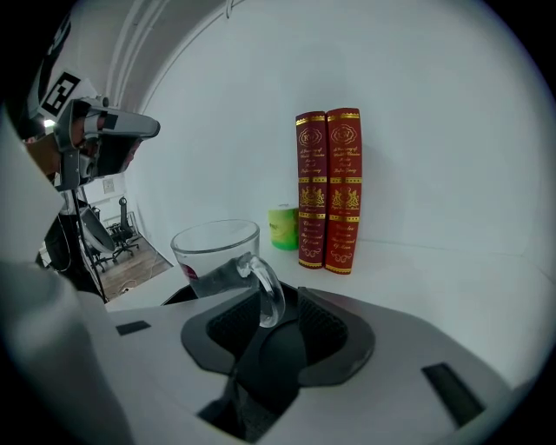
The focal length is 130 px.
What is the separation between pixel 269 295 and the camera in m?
0.10

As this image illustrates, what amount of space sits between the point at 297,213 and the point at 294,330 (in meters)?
0.23

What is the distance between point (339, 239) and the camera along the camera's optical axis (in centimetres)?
20.7

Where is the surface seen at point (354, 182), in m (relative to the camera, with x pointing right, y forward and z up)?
(0.111, 0.173, 0.059)

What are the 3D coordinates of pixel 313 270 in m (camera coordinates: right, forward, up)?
(0.068, 0.242, -0.093)

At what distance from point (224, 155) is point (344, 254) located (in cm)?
54.5

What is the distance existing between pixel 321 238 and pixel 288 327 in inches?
5.96

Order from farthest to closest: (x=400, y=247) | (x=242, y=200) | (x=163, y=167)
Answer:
(x=163, y=167), (x=242, y=200), (x=400, y=247)

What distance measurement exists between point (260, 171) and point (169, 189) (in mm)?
877

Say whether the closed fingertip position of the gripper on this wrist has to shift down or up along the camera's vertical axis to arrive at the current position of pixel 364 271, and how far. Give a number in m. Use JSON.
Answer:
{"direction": "down", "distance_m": 0.042}

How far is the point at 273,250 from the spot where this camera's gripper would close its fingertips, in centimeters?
21.7

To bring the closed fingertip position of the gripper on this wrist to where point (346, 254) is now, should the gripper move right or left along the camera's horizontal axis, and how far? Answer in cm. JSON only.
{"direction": "right", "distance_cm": 12.4}

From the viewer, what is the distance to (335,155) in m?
0.17

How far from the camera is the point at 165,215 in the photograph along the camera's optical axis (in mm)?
1028

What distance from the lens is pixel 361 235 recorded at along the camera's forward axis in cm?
34.0

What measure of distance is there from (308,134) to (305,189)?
0.09 meters

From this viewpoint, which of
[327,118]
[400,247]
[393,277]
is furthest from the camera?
[400,247]

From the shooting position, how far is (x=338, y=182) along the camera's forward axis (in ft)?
0.60

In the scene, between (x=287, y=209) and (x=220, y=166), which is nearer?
(x=287, y=209)

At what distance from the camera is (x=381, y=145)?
24.8 cm

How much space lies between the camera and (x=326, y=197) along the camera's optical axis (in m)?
0.20

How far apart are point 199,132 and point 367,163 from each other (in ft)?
2.37

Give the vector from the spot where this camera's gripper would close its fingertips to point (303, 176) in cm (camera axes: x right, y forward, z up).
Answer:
(4.8, 9.8, 13.0)

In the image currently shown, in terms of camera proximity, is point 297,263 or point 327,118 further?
point 297,263

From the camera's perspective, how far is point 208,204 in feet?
2.04

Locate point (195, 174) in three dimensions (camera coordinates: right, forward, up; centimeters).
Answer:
(-44.7, 61.2, 26.1)

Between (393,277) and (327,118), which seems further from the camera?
(393,277)
